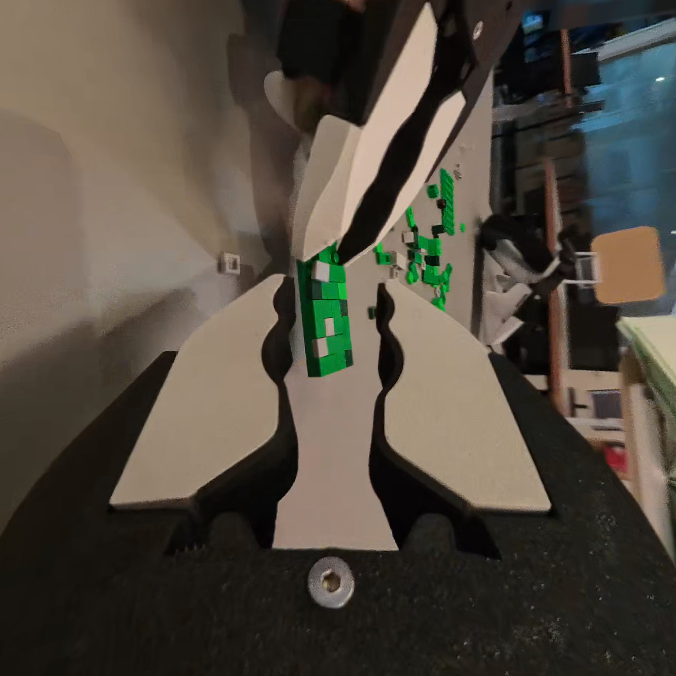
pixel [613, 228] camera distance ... 399.7 cm
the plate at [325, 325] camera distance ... 16.6 cm
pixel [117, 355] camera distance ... 11.9 cm
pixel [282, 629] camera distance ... 4.8 cm
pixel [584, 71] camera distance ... 302.2 cm
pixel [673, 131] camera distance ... 395.7 cm
